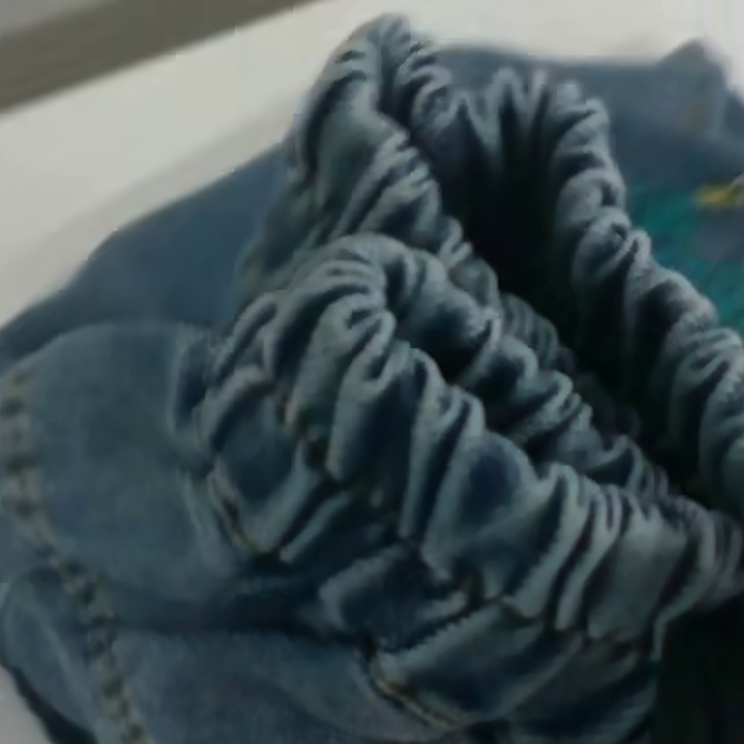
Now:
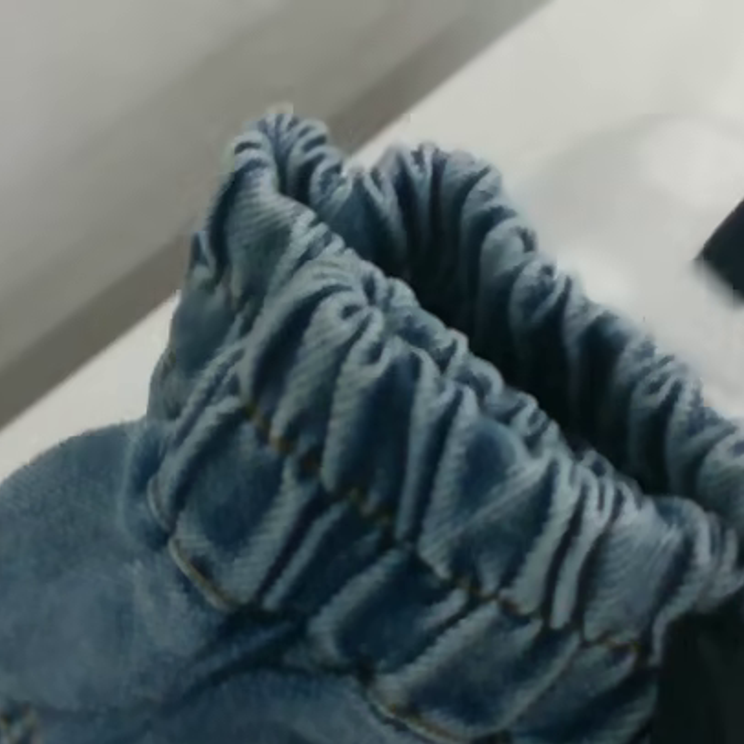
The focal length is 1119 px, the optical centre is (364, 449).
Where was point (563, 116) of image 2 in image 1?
out of view
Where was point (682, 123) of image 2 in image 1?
out of view
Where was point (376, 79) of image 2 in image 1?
out of view
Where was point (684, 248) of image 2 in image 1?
out of view
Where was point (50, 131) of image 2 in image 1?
out of view
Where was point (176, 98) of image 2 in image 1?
out of view
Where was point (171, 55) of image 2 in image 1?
out of view
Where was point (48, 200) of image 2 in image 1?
out of view
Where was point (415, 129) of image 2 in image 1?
out of view
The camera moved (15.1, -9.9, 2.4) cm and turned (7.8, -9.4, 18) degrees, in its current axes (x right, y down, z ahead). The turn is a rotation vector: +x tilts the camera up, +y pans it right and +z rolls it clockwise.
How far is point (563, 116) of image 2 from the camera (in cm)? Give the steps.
Match in image 1: out of view, so can't triangulate
Depth ≈ 48.7 cm
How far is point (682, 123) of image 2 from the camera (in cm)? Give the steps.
Match in image 1: out of view, so can't triangulate
Depth ≈ 49.6 cm
